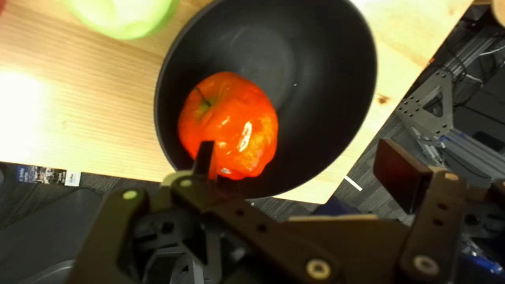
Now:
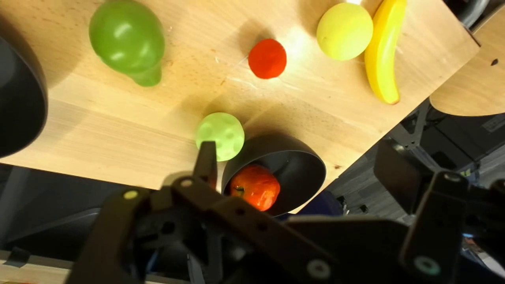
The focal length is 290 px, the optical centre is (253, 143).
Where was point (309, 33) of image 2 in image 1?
out of view
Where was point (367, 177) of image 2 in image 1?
hidden
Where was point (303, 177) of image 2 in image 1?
[329, 105]
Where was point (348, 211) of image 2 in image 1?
hidden
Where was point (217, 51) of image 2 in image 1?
out of view
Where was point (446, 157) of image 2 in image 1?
[490, 136]
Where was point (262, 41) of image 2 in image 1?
out of view
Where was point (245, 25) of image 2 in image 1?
out of view
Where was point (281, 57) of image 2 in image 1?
out of view
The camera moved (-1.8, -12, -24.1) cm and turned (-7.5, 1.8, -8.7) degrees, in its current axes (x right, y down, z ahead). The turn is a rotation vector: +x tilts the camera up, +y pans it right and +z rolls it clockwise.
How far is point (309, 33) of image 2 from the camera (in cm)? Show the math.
Match in image 1: out of view, so can't triangulate
Depth by eye ~ 35.3 cm
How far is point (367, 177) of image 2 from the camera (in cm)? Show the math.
Match in image 1: hidden, so can't triangulate
Depth by eye ~ 233.3 cm
